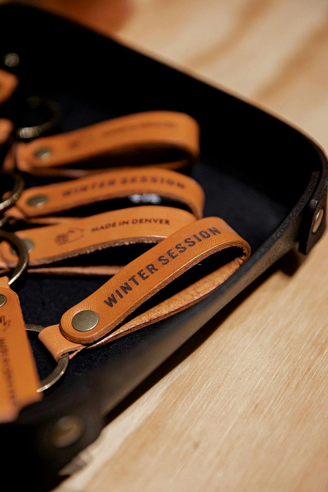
Let me know the depth of the shiny metal hardware at (58, 367).
Options: 30 cm | 15 cm
Answer: 30 cm
Tell me how far into the scene the leather strap folded over at (149, 285) sits, measured from the camera.
Options: 31 cm | 201 cm | 107 cm | 57 cm
Answer: 31 cm
